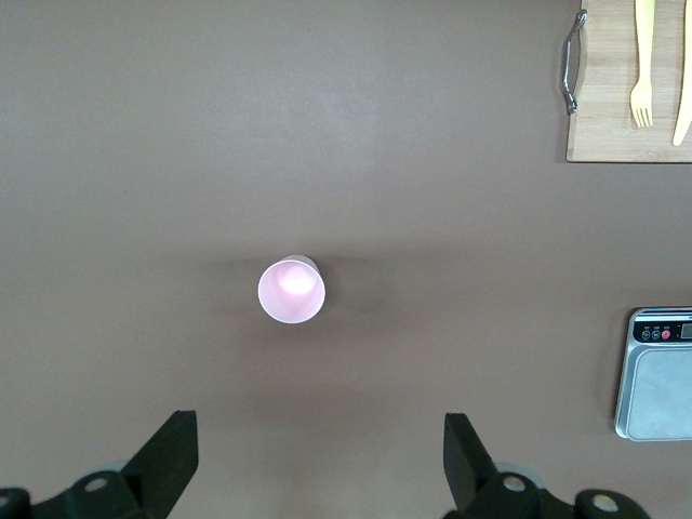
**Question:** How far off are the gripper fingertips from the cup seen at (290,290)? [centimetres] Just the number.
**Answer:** 40.0

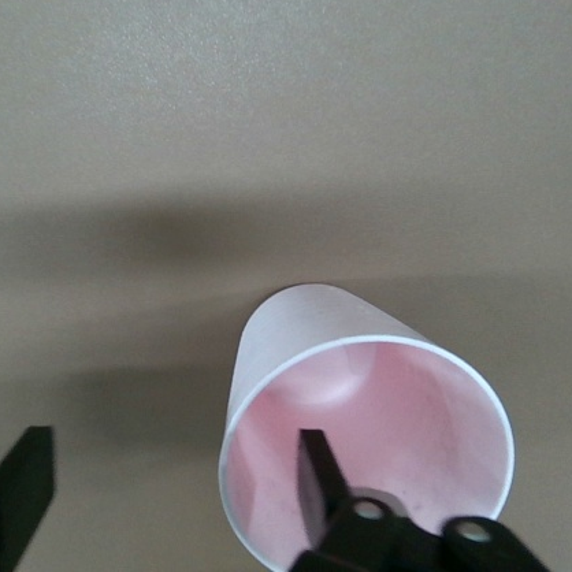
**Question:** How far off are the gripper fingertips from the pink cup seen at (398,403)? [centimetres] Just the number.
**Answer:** 8.3

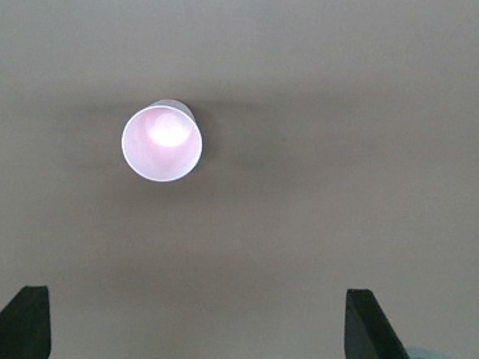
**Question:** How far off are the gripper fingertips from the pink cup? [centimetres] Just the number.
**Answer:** 40.0

